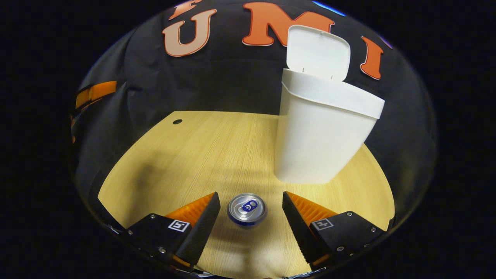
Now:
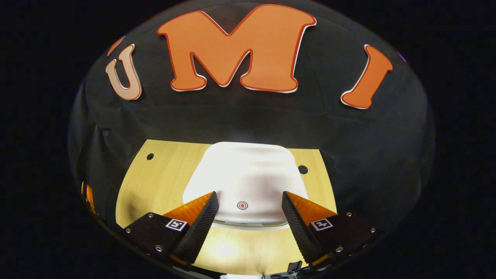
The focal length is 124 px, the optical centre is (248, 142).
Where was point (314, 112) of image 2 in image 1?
hidden
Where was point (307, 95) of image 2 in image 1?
hidden
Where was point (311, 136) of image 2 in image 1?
hidden
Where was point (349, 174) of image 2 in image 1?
hidden
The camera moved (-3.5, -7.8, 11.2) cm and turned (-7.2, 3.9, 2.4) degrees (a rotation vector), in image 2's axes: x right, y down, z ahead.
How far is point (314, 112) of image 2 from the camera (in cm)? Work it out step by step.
Same point in image 1: hidden, so can't triangulate
Depth: about 35.2 cm
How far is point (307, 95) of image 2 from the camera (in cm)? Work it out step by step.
Same point in image 1: hidden, so can't triangulate
Depth: about 29.4 cm
